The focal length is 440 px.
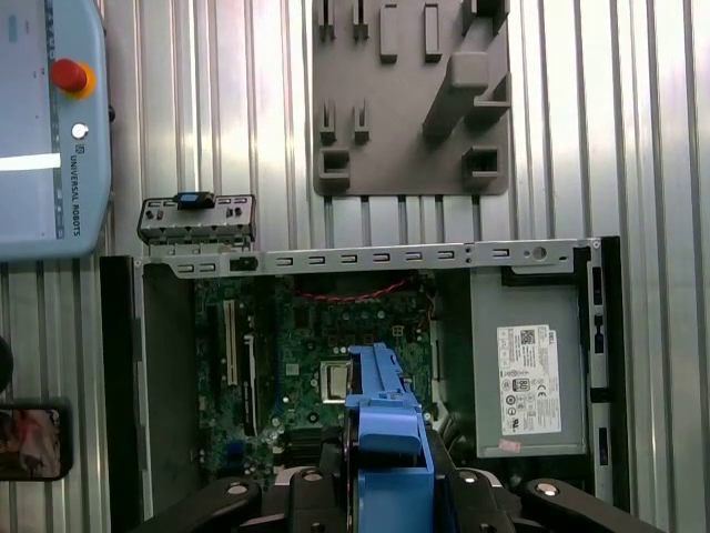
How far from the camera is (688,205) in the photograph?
47.1 cm

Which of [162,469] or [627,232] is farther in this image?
[627,232]

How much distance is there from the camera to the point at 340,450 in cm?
13.0

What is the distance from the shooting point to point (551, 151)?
1.548ft

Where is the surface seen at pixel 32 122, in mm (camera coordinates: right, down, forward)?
(-327, -151, 440)

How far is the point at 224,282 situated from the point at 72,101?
23.4 cm

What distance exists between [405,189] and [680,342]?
342 mm

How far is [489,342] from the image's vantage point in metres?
0.31

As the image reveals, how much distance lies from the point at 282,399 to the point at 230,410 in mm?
56

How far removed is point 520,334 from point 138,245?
1.294ft

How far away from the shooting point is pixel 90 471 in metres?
0.47

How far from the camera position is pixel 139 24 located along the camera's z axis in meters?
0.48

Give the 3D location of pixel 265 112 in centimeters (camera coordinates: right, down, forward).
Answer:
(-9.7, -17.2, 47.2)

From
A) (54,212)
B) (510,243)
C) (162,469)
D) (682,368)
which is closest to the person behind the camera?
(510,243)

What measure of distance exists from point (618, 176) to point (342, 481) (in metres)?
0.49

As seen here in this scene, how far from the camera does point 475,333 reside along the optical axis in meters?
0.31

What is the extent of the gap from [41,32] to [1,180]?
15.5 cm

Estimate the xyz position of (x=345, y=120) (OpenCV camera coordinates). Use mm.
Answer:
(-10, -160, 464)

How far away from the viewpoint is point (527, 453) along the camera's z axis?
312mm

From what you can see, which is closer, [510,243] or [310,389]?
[510,243]

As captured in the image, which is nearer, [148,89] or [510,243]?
[510,243]

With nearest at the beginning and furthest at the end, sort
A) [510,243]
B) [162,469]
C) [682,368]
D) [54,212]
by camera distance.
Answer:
[510,243] → [162,469] → [54,212] → [682,368]

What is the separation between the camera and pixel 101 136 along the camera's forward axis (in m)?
0.43
